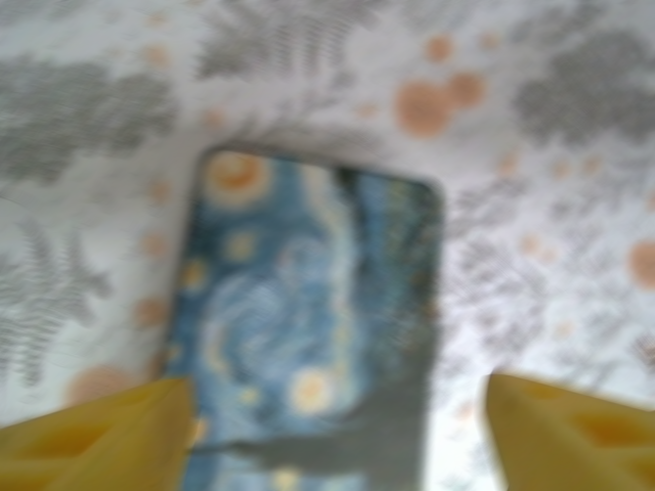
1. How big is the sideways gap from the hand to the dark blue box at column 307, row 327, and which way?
Left: 1.3 cm
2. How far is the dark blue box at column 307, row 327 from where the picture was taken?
19.0 cm
